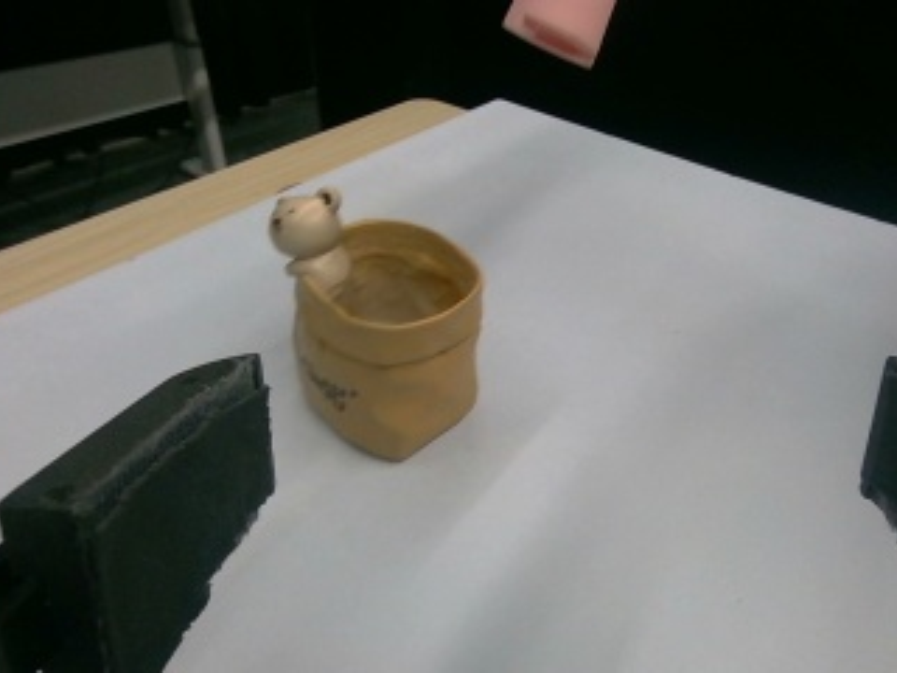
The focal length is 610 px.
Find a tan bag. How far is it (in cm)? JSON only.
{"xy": [388, 329], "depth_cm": 21.9}
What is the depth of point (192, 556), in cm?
6.6
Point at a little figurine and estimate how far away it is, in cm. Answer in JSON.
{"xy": [304, 220], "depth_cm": 22.6}
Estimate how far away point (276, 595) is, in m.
0.218
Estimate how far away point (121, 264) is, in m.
0.356
